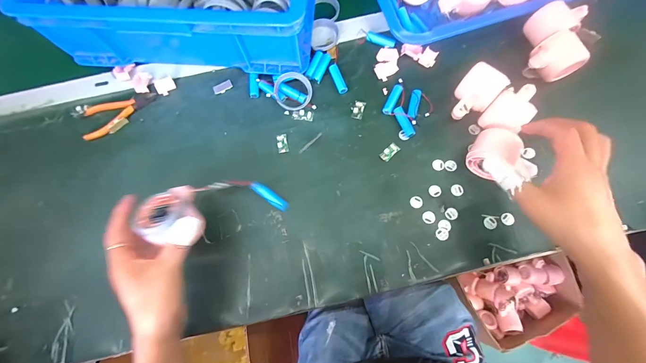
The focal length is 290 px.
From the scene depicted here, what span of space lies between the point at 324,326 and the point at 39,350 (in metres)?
0.393

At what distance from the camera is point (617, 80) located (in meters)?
0.538

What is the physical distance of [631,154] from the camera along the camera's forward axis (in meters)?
0.534

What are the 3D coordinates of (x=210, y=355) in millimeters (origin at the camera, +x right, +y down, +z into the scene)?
(-331, 512, 857)

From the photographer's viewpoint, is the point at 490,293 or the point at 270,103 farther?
the point at 490,293

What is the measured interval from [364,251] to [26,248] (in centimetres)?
45.8

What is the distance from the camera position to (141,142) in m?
0.452

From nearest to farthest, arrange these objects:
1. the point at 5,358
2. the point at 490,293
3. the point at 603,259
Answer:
the point at 603,259 → the point at 5,358 → the point at 490,293

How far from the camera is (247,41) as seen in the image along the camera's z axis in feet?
1.391

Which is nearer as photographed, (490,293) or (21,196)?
(21,196)

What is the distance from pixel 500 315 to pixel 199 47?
3.171 feet

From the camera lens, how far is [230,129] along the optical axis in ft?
1.493

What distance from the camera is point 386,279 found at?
0.388 m

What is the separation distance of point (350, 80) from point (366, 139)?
0.345 feet

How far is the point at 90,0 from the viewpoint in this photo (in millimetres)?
431

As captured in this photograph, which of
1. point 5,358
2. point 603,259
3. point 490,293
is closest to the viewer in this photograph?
point 603,259

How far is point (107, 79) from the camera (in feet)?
1.577

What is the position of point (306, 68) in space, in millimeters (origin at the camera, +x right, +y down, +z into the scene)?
(-26, -181, 467)

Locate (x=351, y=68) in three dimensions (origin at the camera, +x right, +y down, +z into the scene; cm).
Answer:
(4.6, -18.5, 47.8)

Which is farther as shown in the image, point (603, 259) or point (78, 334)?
point (78, 334)

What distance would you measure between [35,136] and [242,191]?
1.110 feet

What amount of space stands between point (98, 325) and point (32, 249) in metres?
0.140

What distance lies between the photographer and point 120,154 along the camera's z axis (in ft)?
1.455
